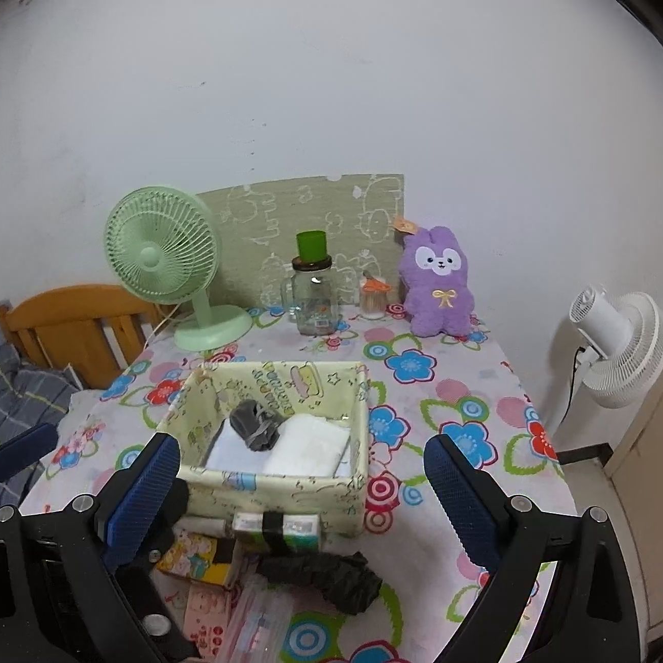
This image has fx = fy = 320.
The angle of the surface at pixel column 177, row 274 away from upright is 16 degrees.
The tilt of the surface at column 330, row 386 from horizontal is 83 degrees.
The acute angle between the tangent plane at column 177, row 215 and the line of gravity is 13 degrees.
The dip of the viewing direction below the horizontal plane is 29 degrees.
